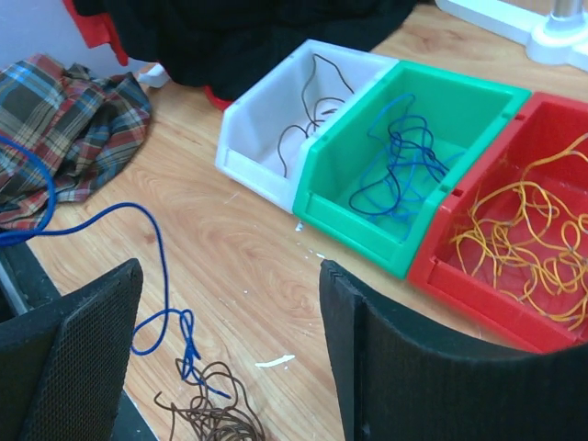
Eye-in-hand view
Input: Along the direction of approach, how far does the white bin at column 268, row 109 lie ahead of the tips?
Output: I'd say 306mm.
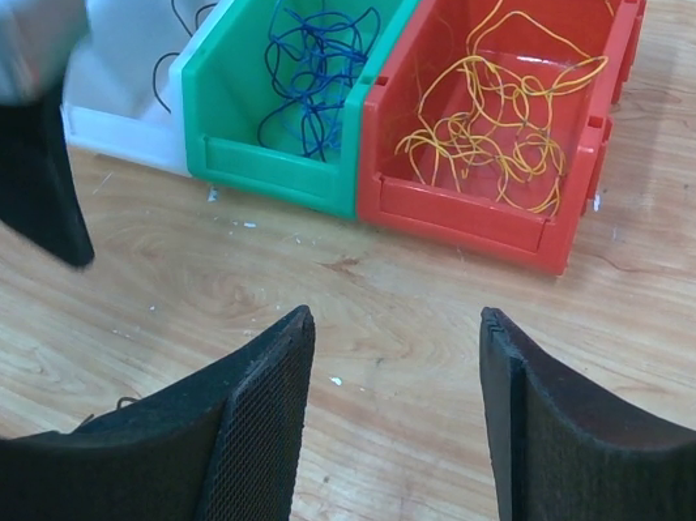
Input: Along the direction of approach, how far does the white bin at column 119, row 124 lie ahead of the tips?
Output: I'd say 222mm.
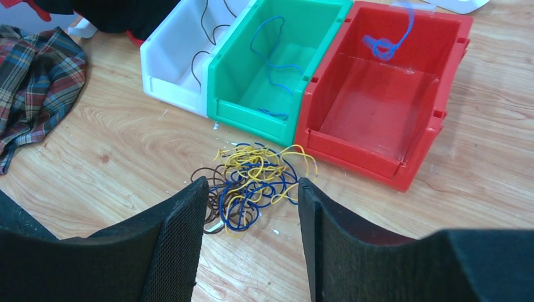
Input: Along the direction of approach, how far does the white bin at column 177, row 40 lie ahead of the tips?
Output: I'd say 299mm.
